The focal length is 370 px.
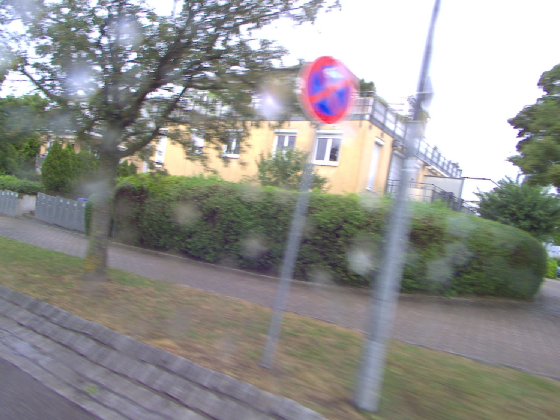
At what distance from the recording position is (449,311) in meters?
7.55

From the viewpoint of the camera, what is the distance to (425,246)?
849 centimetres

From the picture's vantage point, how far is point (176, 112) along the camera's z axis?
472 cm

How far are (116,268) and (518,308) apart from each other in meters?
9.36

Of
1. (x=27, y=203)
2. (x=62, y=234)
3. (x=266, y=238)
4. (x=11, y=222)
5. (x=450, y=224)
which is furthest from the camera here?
(x=27, y=203)

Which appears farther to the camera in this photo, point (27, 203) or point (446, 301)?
point (27, 203)

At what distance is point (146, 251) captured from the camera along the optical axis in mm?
11479

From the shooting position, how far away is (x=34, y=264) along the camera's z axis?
618 cm

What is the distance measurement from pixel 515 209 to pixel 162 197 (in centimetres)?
2299

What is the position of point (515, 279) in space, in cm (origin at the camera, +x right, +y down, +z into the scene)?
(585, 166, 931)

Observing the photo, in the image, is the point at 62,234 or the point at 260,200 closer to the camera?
the point at 260,200

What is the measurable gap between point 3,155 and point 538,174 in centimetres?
1506

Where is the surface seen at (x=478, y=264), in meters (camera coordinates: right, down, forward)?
(4.70, 1.26, 8.87)

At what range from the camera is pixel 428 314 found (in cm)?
710

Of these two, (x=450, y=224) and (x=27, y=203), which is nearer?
(x=450, y=224)

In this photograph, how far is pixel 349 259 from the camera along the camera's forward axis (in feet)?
28.8

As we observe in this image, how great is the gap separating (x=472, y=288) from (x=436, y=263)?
56.1 inches

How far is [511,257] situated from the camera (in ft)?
29.3

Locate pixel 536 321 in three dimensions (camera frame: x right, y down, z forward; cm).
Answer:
(523, 220, 762)

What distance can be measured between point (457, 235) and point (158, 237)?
8.48 metres

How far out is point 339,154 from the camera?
15.5 m

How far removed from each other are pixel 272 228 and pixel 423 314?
13.1ft

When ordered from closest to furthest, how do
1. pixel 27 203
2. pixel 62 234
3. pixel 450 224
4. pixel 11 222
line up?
pixel 450 224 < pixel 62 234 < pixel 11 222 < pixel 27 203
